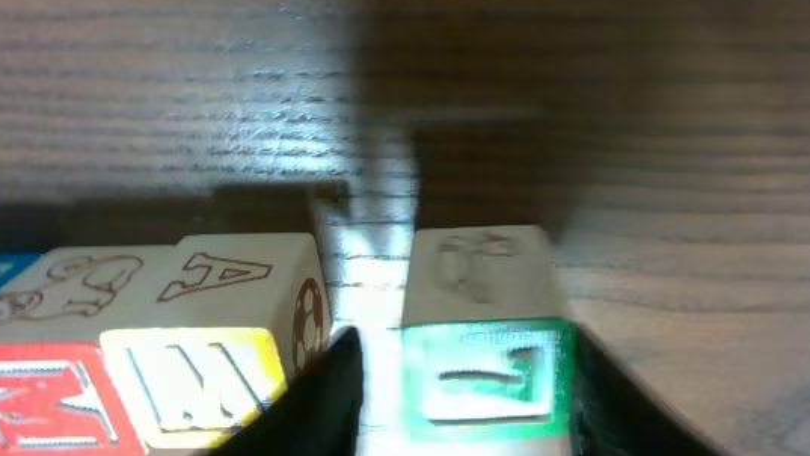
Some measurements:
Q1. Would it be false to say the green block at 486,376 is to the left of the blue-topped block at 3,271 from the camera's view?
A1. yes

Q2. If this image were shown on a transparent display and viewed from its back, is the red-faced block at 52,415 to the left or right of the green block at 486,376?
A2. right

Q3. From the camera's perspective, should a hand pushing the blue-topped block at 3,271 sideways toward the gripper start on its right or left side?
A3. left

